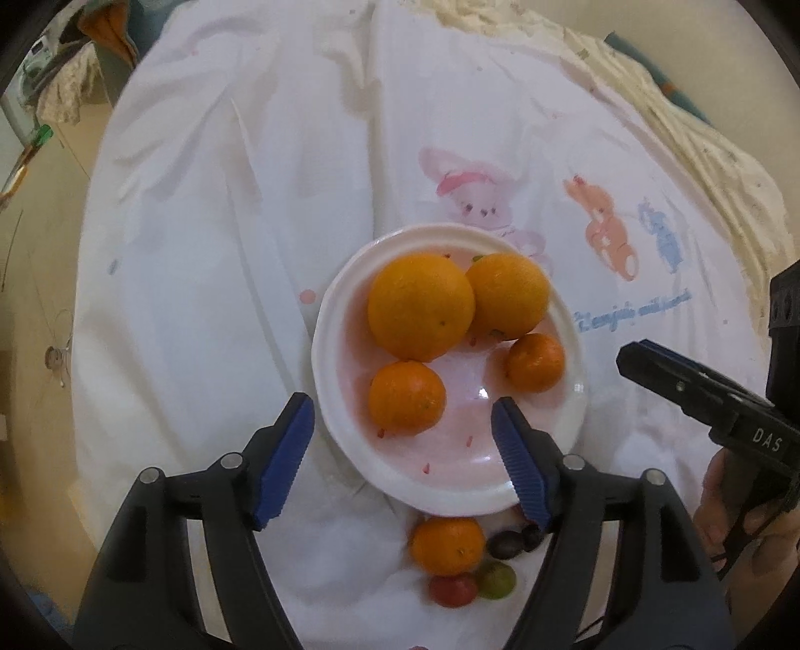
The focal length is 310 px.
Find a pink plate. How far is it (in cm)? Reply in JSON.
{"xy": [448, 470], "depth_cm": 17.9}
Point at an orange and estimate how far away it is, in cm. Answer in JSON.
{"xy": [420, 308], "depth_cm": 16.3}
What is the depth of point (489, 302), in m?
0.184
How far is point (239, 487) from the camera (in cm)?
6.5
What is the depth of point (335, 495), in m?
0.155
